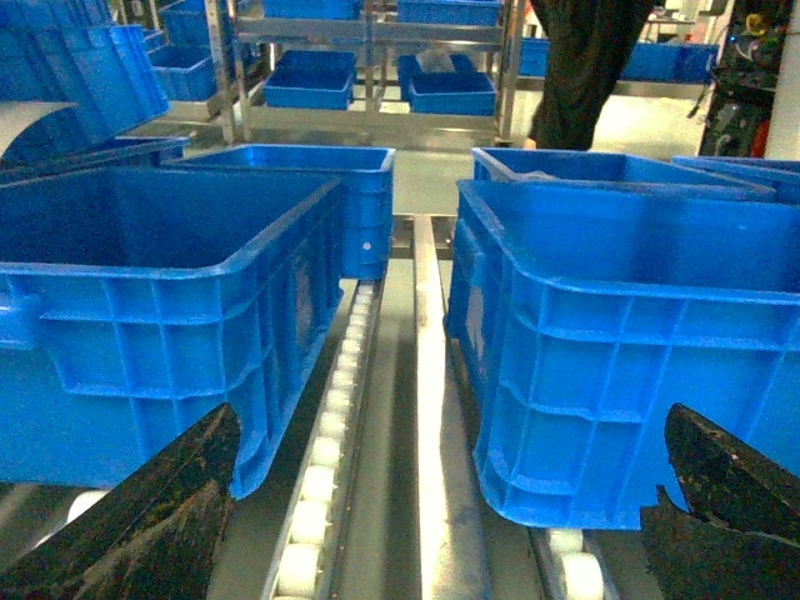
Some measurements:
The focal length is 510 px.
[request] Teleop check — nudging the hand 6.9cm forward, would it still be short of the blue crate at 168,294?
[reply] yes
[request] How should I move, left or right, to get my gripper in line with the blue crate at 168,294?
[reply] left
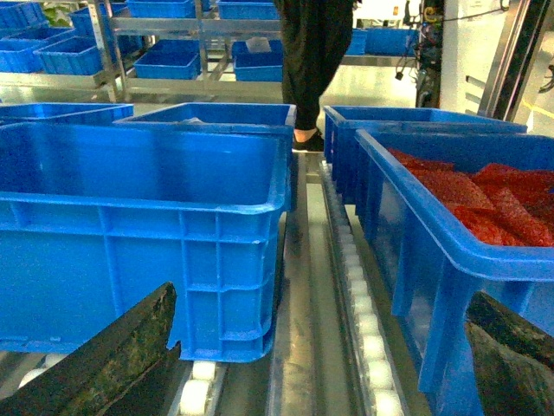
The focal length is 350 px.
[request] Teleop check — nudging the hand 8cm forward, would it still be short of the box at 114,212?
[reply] yes
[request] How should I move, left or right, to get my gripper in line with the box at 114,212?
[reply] left
